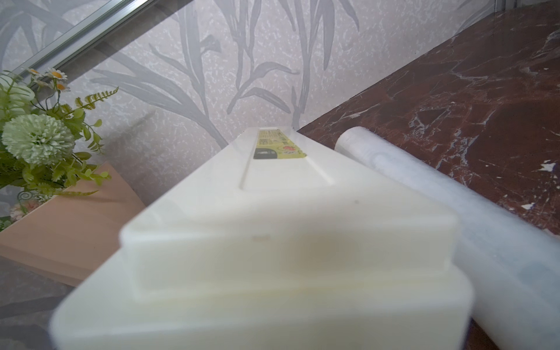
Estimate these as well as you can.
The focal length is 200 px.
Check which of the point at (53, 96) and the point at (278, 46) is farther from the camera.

The point at (278, 46)

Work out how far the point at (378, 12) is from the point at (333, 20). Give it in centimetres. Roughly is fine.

12 cm

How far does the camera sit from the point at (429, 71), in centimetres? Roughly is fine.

42 cm

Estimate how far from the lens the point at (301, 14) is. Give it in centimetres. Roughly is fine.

47 cm

